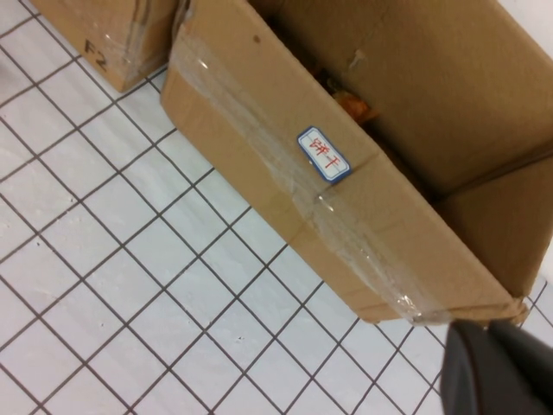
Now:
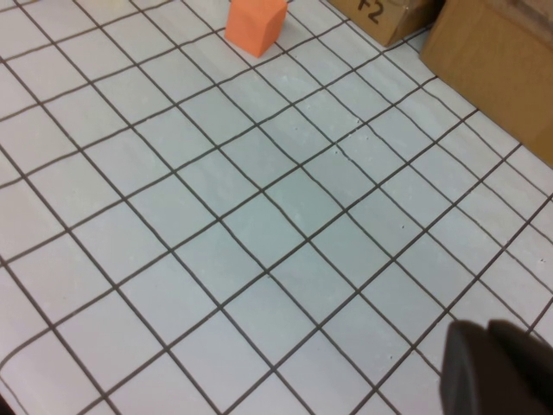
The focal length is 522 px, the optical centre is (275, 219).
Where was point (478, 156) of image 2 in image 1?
[202, 227]
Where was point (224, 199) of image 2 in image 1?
out of view
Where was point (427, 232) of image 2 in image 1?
[127, 326]
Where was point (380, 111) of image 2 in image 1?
[101, 183]
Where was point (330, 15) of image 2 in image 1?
[58, 51]
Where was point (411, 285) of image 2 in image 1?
[99, 389]
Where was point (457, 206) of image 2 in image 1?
[167, 290]
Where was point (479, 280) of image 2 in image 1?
[171, 371]
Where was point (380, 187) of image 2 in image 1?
[85, 280]
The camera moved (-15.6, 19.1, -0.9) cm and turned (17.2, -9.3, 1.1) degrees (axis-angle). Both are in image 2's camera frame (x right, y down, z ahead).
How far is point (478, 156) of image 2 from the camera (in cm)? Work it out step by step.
Match in image 1: (202, 227)
Lens distortion: small
With the camera's turn undone = (202, 227) rotated by (-17.2, 9.3, -1.1) degrees = (288, 390)
Parallax in y = 390 - 156 = 234 px
Pixels from centre = 390 - 219 = 171 px
Depth = (focal length · move down - pixels from centre · move ahead) / parallax = (522 · 19.1 - 171 · (-0.9)) / 234 = (9970.2 - (-153.9)) / 234 = 10124.1 / 234 = 43.3 cm
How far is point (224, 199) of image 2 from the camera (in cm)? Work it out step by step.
Match in image 1: out of view, so can't triangulate
Estimated depth ≈ 35.5 cm
